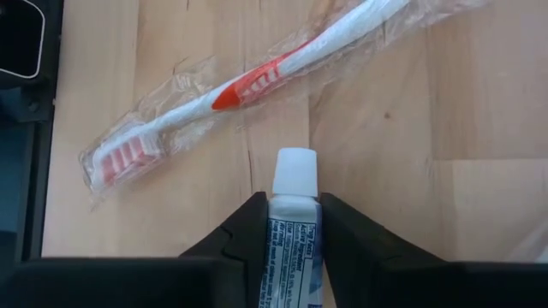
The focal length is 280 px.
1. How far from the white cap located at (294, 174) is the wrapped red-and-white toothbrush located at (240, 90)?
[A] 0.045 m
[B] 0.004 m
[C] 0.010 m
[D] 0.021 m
A
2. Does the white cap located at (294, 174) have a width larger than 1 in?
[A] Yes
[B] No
B
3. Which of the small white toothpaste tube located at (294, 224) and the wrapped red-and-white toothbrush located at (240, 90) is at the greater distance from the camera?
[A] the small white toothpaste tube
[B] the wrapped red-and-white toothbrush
B
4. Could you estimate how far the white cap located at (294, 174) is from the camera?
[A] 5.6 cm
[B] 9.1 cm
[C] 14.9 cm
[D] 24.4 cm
B
